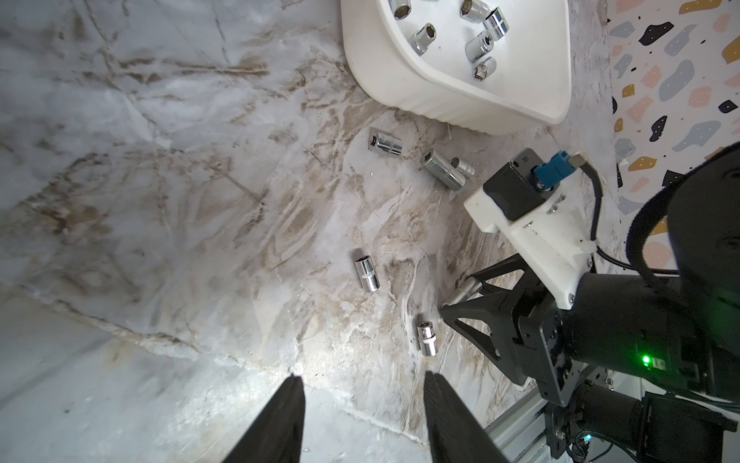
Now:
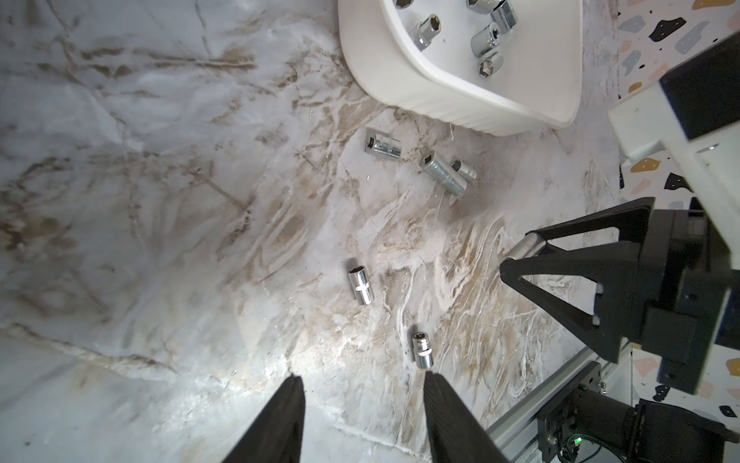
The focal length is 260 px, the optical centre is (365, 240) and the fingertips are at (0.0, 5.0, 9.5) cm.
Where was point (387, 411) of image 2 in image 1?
[395, 398]
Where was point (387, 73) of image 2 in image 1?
[388, 77]
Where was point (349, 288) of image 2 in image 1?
[356, 277]
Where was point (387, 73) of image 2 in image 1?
[387, 76]
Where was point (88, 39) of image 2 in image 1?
[124, 51]
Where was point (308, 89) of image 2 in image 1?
[315, 93]
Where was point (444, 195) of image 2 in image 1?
[444, 190]
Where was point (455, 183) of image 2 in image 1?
[454, 179]
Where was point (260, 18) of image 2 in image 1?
[272, 30]
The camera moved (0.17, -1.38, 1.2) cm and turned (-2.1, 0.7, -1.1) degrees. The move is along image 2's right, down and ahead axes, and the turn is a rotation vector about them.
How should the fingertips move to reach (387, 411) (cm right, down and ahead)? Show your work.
Match in image 1: (395, 398)
Lens distortion: small
Without the rotation = (395, 398) rotated by (2.1, -0.7, 1.1) degrees = (388, 386)
Disparity in y = 386 − 411 = -25 px
Pixels from centre = 386 − 240 = 146 px
Depth = (focal length × move down − pixels from centre × move ahead) / disparity = (260 × (-1.38) − 146 × 1.2) / (-25) = (-358.8 − 175.2) / (-25) = -534 / (-25) = 21.4 cm
Right of the camera ≈ 1.8 cm
Down from the camera ≈ 13.2 cm
Offset = (right, down, depth) − fingertips = (1.8, 13.2, 21.4) − (0.0, 5.0, 9.5) = (1.8, 8.2, 11.9) cm
If I closed now, would that point be between the fingertips? no
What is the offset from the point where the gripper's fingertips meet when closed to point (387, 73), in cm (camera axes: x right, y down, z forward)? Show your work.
Match in image 1: (388, 77)
Lens distortion: small, but non-square pixels can throw off triangulation
Depth by eye ≈ 16.3 cm
Right of the camera ≈ 1.4 cm
Down from the camera ≈ -9.8 cm
Offset = (right, down, depth) − fingertips = (1.4, -9.8, 16.3) − (0.0, 5.0, 9.5) = (1.4, -14.8, 6.8) cm
If I closed now, would that point be between the fingertips? no
